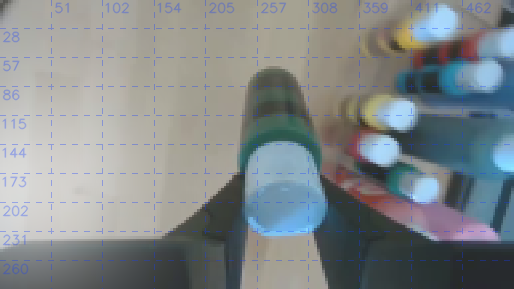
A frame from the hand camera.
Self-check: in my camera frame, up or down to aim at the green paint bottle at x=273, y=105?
up

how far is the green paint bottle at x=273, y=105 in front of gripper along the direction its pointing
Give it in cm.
1.6 cm

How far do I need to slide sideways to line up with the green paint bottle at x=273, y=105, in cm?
left: 0.3 cm

